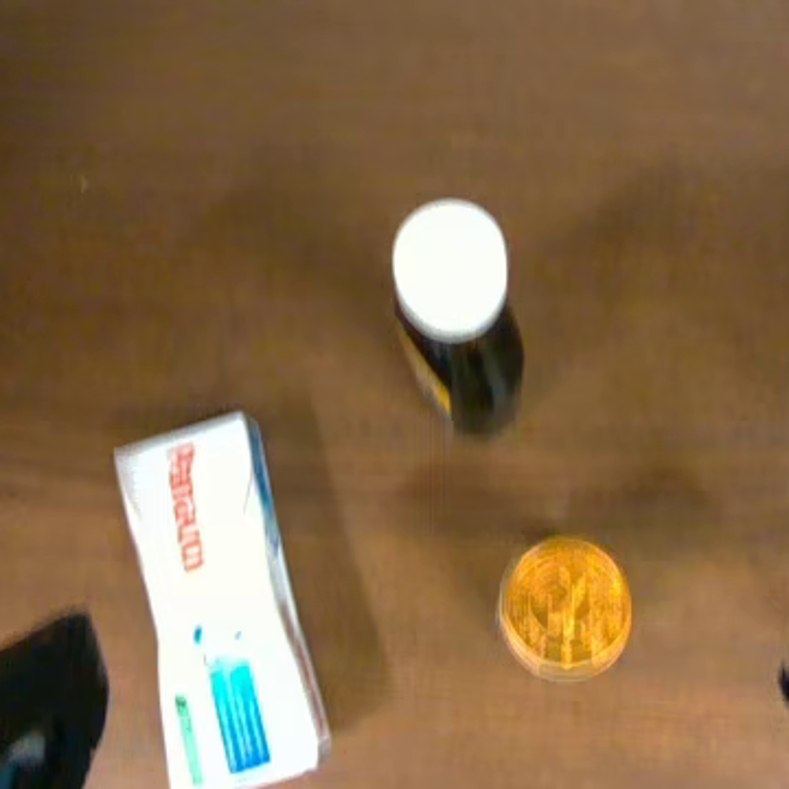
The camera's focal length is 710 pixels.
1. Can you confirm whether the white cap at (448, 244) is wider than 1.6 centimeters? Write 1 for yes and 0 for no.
1
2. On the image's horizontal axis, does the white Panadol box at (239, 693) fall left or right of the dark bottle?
left
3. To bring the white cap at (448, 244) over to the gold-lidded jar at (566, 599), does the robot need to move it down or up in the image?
down
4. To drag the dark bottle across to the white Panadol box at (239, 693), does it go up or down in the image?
down
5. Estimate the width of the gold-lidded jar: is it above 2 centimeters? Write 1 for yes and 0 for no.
1
